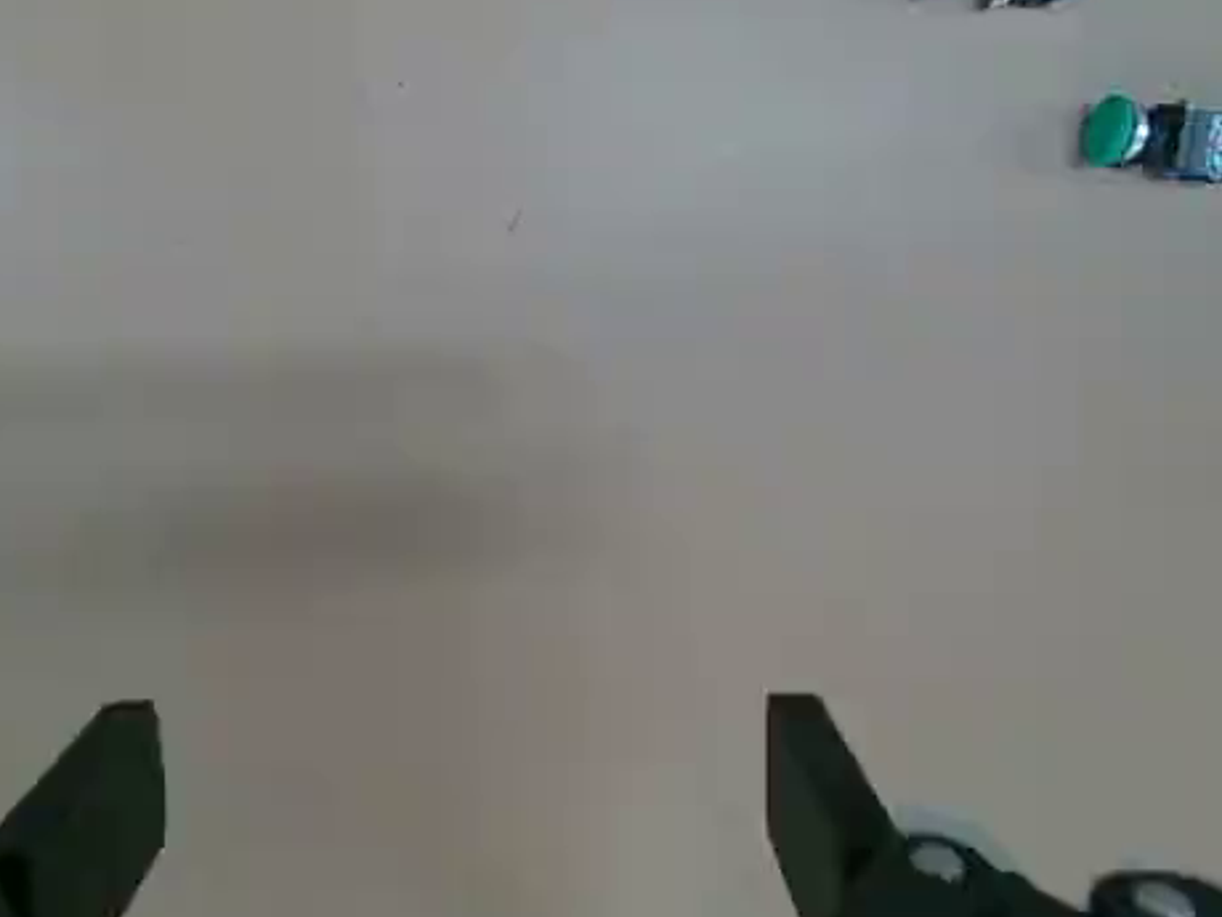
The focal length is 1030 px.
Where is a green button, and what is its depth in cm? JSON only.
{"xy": [1114, 126], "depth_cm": 54.4}
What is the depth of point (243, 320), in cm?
59.2
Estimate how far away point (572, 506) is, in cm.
60.3
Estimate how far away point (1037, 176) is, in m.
0.572
